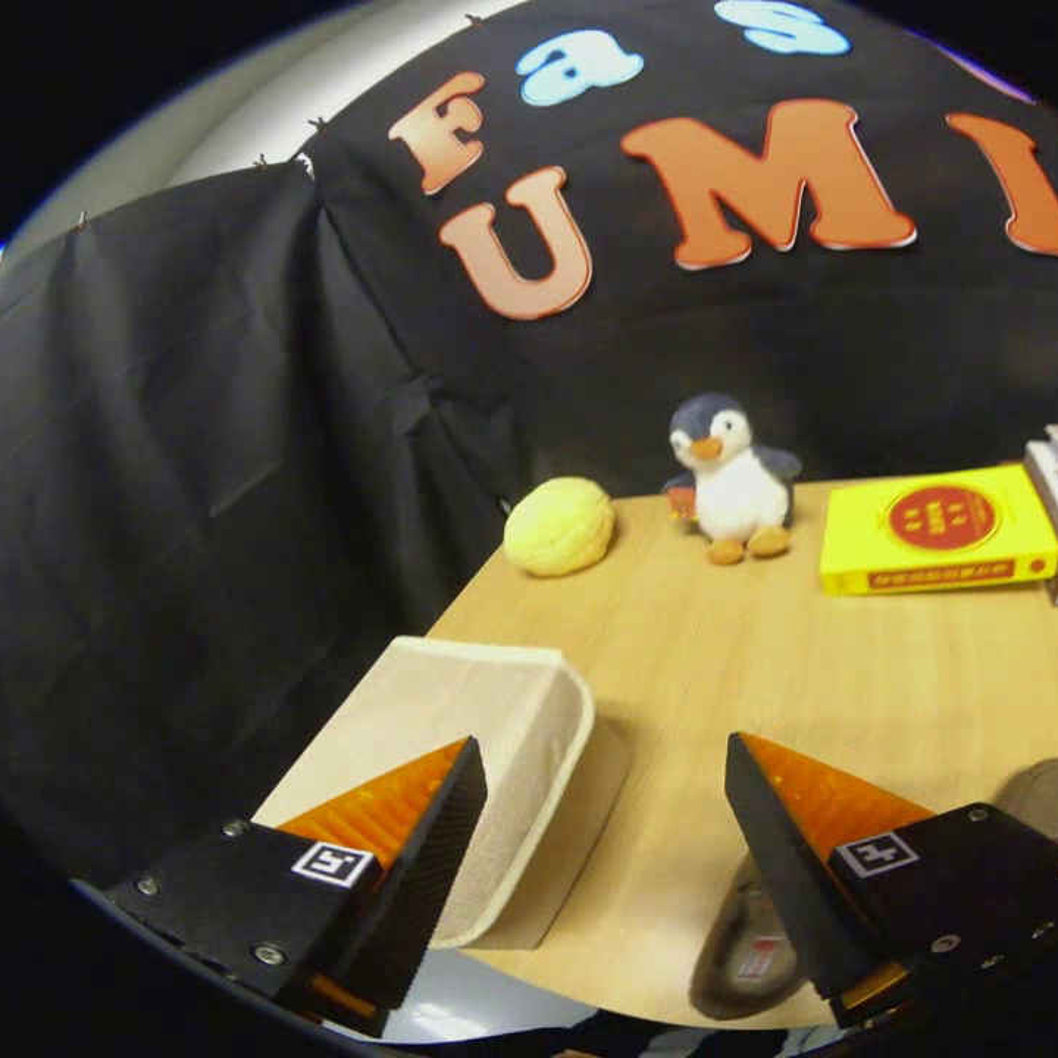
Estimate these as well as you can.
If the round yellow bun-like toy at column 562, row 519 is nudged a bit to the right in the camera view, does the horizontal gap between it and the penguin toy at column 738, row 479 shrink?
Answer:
Yes
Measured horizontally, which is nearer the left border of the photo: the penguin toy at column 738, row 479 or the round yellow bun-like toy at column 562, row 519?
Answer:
The round yellow bun-like toy
